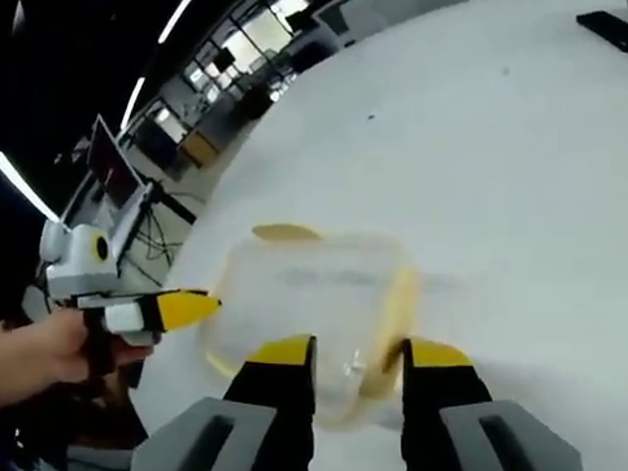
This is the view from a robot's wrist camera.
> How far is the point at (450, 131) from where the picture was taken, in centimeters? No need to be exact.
Roughly 26 cm.
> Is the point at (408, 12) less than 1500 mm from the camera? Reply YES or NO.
YES.
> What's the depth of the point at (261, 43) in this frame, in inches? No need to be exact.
Roughly 165 in.
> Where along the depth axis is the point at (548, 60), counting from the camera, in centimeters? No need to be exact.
Roughly 20 cm.
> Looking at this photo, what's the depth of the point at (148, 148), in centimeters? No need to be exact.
Roughly 459 cm.
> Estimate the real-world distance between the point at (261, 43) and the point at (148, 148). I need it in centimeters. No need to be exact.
Roughly 297 cm.
